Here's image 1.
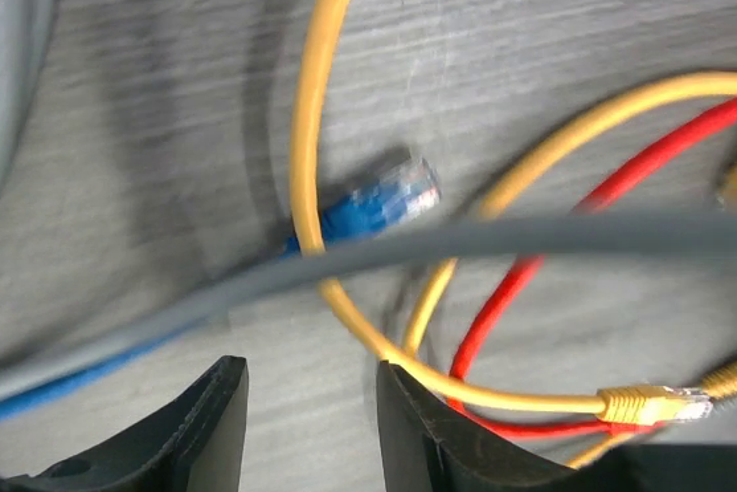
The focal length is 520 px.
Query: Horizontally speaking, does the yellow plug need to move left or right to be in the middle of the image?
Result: Left
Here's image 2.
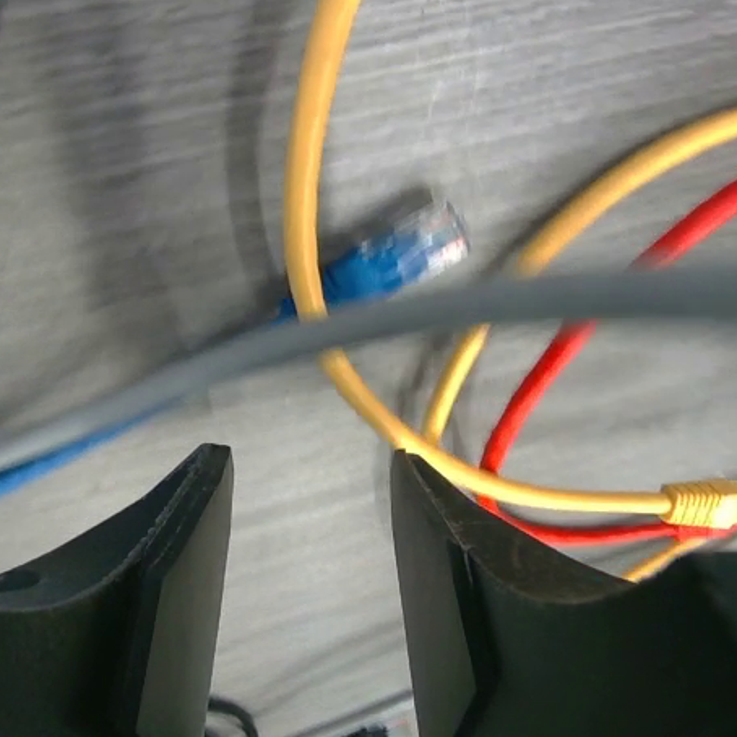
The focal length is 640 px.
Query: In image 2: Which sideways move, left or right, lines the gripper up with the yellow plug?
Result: Right
